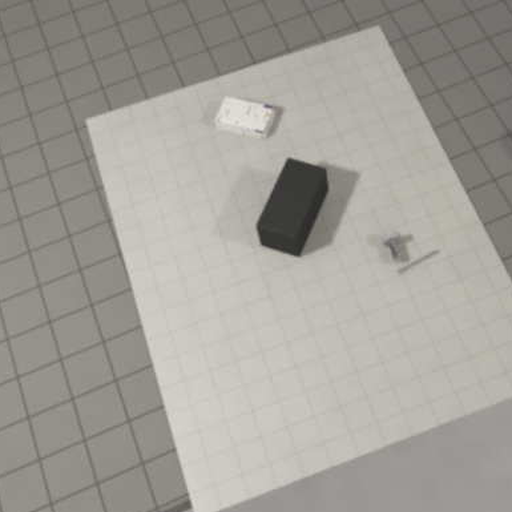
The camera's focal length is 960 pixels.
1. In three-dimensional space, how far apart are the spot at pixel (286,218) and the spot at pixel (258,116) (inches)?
5.7
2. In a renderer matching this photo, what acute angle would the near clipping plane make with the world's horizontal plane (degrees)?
28
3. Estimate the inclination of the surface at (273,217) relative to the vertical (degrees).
90
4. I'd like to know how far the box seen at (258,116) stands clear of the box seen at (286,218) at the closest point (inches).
2.3
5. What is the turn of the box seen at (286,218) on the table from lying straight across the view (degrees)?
67
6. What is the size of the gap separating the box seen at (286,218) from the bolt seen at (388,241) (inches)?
2.7
